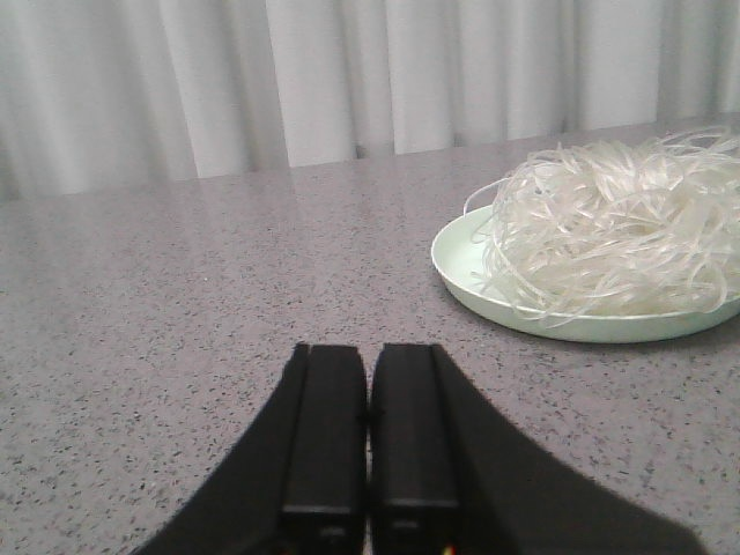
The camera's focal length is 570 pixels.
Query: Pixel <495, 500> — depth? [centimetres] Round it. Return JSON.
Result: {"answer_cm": 7}
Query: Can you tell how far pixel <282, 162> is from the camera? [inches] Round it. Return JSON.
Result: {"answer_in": 29}
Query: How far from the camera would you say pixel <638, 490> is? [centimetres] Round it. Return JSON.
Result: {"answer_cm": 19}
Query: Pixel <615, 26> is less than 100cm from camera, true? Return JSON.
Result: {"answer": true}
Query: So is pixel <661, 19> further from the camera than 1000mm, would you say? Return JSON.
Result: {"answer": false}
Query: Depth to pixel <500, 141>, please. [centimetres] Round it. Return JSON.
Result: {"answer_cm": 69}
